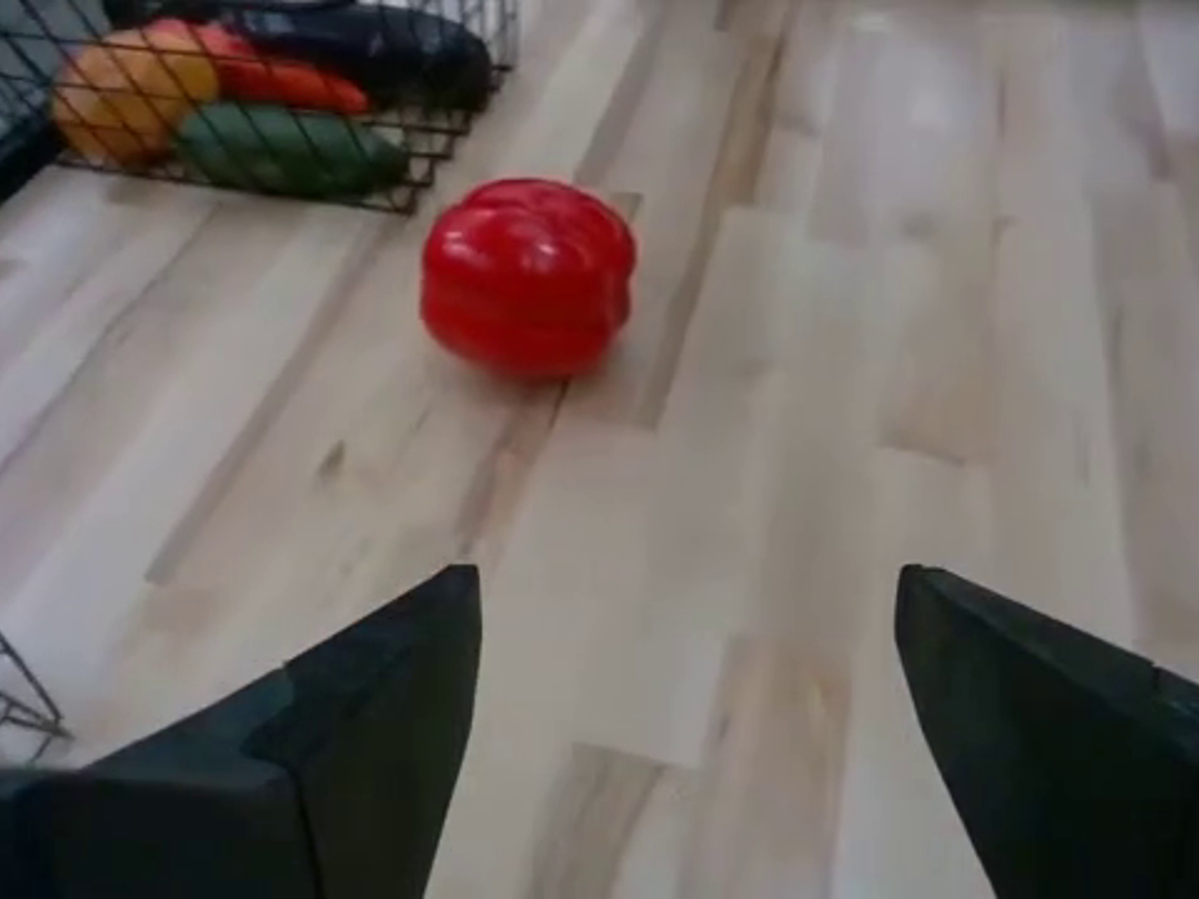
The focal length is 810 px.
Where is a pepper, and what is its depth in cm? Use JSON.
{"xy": [530, 245], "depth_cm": 30.7}
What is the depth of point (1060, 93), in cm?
46.7
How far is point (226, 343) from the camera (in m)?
0.381
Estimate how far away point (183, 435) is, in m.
0.348
